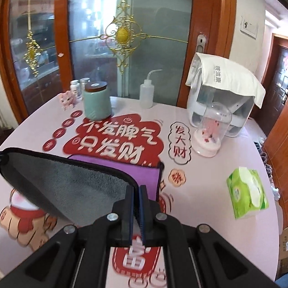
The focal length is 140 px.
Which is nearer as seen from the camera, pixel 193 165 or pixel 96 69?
pixel 193 165

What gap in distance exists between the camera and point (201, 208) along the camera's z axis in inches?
12.13

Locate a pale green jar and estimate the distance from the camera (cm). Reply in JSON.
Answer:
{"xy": [97, 101], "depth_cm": 47.2}

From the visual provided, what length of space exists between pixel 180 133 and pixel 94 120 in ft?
1.105

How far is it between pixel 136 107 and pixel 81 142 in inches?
12.15

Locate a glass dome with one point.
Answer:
(212,130)

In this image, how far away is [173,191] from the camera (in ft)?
1.121

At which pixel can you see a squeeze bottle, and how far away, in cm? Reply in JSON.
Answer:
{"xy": [147, 92], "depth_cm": 58.3}

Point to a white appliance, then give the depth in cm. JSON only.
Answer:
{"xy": [243, 112], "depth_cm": 44.7}

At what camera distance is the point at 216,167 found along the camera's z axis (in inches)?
16.10

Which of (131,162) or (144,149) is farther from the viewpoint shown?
(144,149)

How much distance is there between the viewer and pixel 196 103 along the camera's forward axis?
47.4 cm

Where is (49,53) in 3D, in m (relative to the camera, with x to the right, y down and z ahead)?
(-0.621, -0.634, 0.632)

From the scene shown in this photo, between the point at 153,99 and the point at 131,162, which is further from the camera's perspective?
the point at 153,99

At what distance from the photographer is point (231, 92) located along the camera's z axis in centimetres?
41.5

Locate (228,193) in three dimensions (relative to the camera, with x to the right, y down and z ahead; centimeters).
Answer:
(25.5, 14.3, 34.0)

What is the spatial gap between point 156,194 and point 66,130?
1.336 feet

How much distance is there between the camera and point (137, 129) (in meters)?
0.514

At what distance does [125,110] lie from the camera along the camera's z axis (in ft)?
1.980

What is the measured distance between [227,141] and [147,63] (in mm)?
510

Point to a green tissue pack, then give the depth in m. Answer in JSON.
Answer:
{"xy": [247, 193], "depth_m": 0.267}

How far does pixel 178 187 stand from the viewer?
35.0 cm
